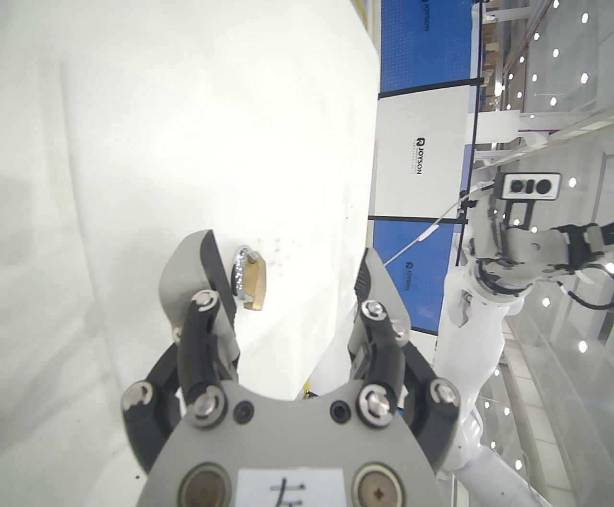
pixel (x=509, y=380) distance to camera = 15.3 feet
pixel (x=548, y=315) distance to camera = 14.1 feet
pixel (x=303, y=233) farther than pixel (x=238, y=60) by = 0.4 feet
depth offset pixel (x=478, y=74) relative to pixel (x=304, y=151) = 6.0 feet
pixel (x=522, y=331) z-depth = 16.2 feet
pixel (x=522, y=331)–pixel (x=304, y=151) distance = 23.7 feet
